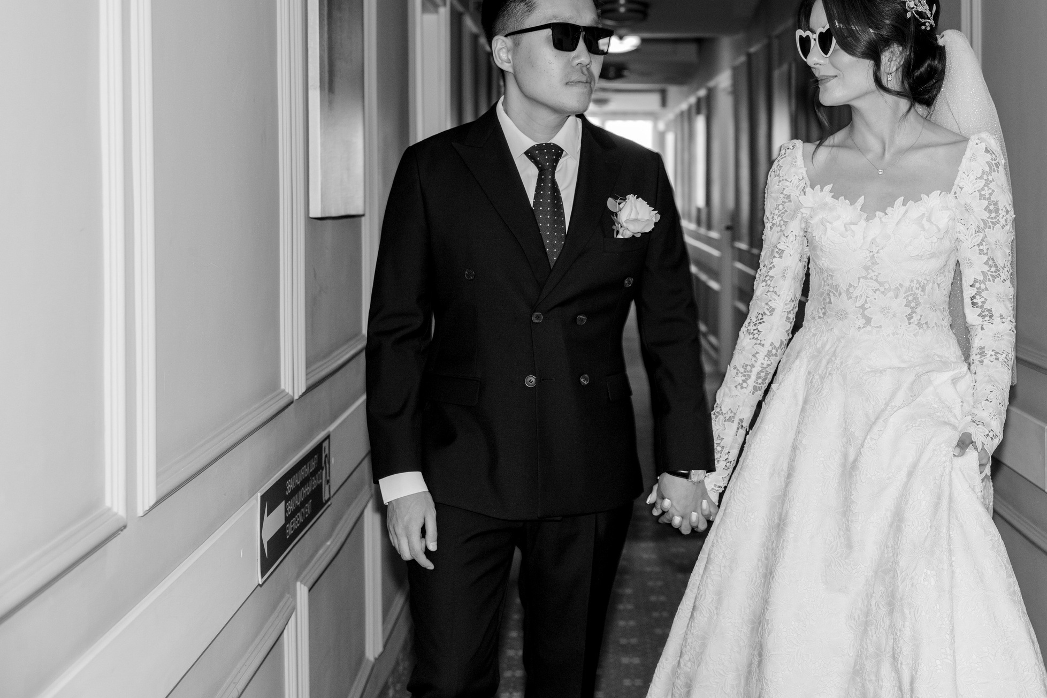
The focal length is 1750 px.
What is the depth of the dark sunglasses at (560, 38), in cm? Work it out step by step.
Edge pixels: (504, 33), (610, 45)
Real span ~ 17.4 cm
Apparent span = sqrt((610 - 504)**2 + (45 - 33)**2) = 107 px
Distance from the camera = focal length * real span / apparent span = 1750 * 17.4 / 107 = 284.6 cm
